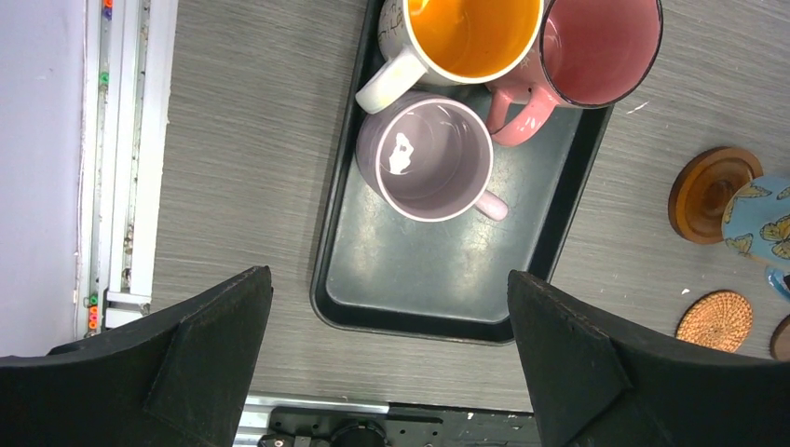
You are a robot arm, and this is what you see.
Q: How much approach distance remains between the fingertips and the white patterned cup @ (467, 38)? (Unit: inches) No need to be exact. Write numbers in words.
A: ten inches
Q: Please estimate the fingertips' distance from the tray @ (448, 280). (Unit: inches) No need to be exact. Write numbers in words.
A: eleven inches
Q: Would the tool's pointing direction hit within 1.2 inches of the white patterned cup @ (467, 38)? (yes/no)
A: no
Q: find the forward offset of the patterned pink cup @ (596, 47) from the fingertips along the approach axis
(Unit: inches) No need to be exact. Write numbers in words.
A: nine inches
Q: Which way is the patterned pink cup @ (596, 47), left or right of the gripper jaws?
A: right
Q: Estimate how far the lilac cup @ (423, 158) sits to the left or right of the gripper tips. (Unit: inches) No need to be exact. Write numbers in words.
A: one inch to the right
